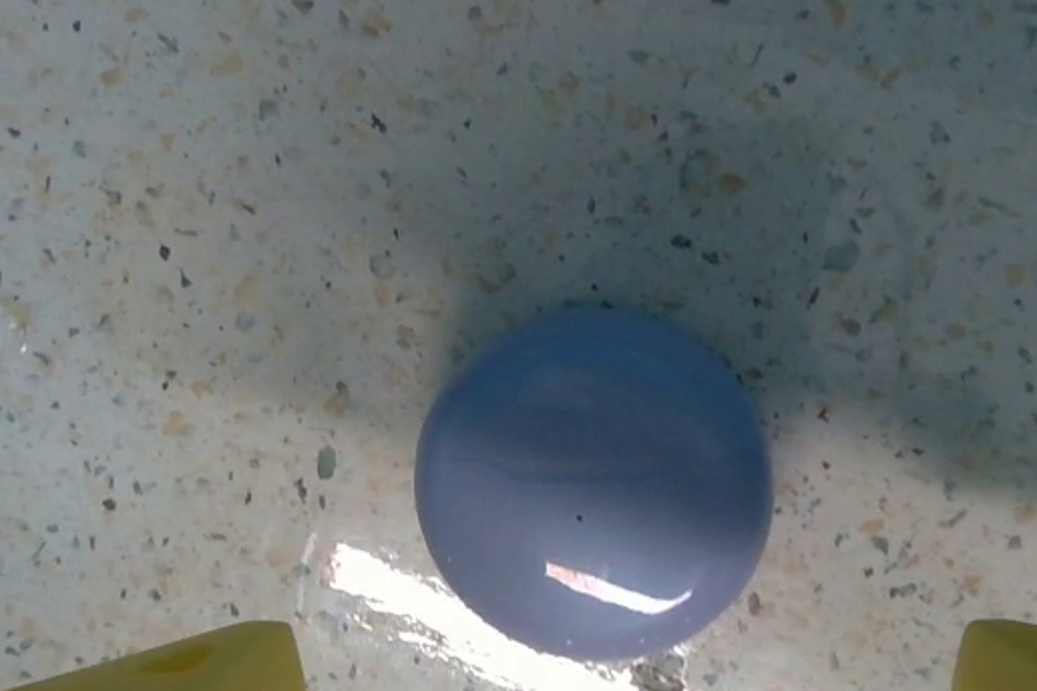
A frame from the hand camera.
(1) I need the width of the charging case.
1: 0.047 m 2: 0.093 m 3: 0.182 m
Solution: 1
